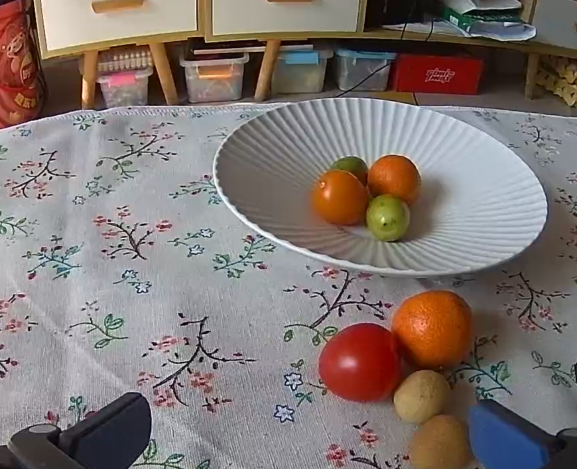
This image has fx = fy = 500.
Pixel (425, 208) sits 33 cm from the camera.
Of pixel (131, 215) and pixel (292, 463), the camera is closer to pixel (292, 463).
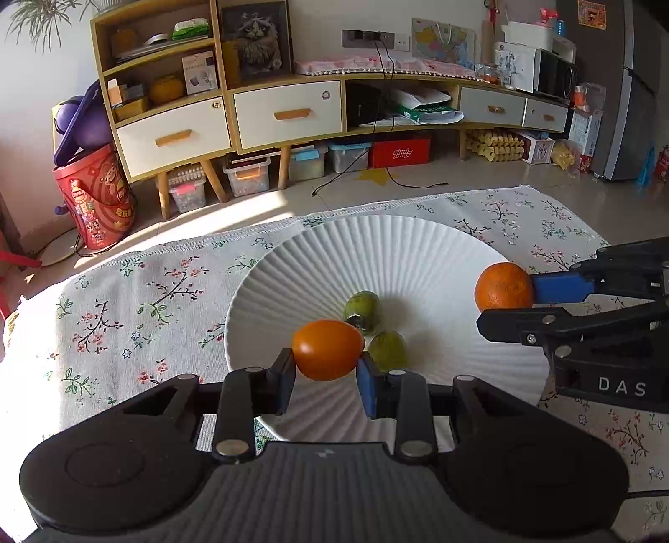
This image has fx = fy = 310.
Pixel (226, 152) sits 93 cm from the camera.
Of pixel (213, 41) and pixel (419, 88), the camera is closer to pixel (213, 41).
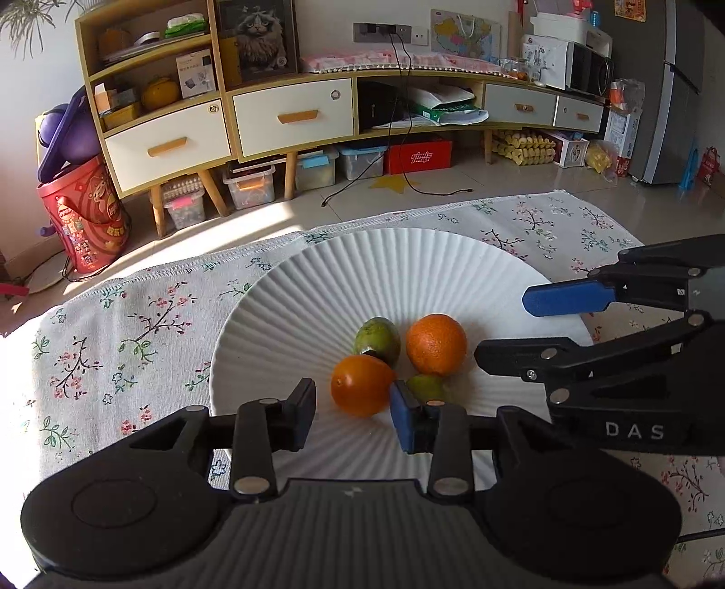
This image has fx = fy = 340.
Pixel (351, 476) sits 14 cm from the camera.
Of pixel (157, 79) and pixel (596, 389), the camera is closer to pixel (596, 389).
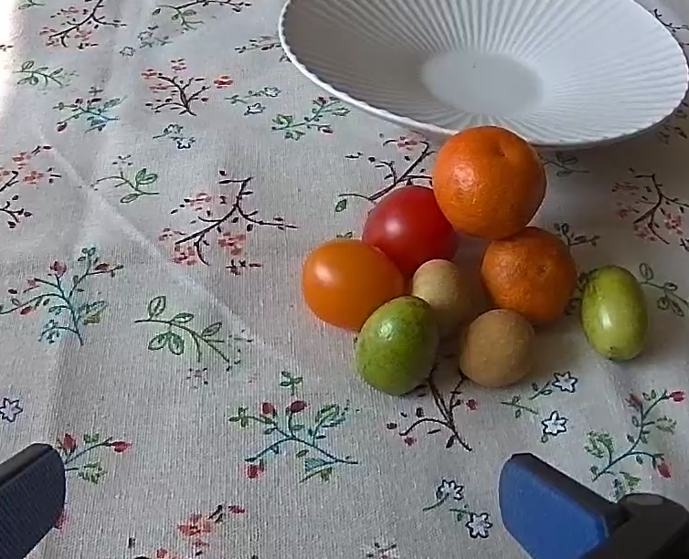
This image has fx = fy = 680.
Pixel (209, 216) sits 28 cm from the camera.
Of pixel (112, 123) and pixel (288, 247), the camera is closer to pixel (288, 247).
